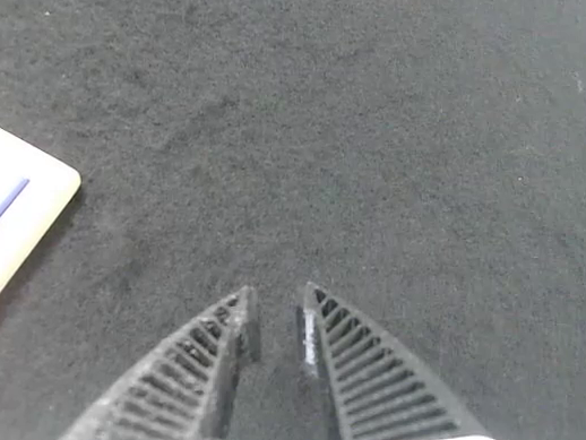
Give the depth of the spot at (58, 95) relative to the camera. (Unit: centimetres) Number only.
18.2
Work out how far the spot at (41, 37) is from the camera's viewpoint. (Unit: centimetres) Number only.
18.9
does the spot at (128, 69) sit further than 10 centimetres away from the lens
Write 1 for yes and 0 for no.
1
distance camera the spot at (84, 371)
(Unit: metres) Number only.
0.151
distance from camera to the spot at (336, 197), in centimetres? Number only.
20.1
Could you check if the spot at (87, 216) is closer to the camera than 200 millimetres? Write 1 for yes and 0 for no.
1
